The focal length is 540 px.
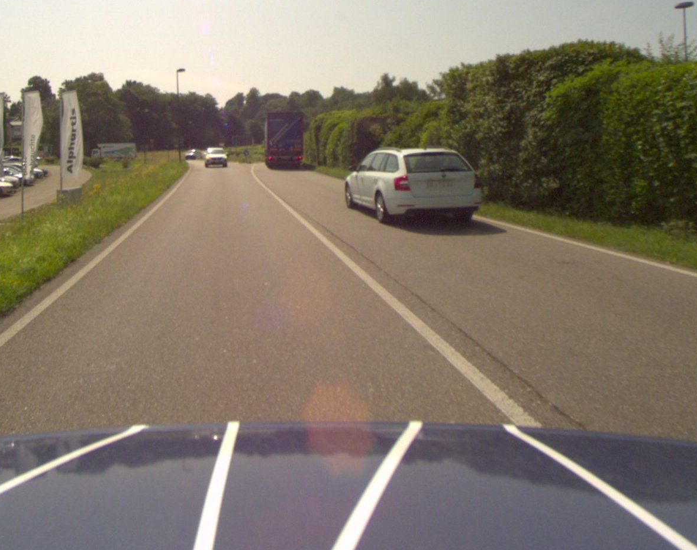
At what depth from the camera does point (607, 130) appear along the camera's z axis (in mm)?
9950

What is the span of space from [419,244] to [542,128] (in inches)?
158

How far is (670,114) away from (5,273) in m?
9.65

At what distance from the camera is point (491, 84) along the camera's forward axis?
1248cm

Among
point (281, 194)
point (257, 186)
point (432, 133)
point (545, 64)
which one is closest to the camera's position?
point (545, 64)

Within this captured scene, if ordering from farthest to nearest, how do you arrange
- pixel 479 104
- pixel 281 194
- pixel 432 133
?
1. pixel 281 194
2. pixel 432 133
3. pixel 479 104

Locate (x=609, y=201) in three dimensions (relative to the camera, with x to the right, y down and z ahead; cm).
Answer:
(427, -134, 1028)

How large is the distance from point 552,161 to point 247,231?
6.06m

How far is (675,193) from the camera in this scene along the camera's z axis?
9.06 m

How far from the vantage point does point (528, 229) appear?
10.8m

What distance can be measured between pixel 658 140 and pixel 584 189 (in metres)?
1.73

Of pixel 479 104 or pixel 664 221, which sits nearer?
pixel 664 221

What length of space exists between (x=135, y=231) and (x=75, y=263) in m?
3.53

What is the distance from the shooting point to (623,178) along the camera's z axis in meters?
9.76

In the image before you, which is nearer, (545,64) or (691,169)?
(691,169)

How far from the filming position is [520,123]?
11894mm

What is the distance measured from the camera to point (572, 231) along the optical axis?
1032cm

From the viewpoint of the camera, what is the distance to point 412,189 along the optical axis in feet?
30.6

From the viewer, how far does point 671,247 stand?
29.4ft

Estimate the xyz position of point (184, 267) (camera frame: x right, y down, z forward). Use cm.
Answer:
(-239, -5, 757)

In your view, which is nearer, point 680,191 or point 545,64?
point 680,191

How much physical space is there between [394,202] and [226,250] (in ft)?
10.1

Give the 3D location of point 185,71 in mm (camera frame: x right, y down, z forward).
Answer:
(-13430, -16413, 40613)
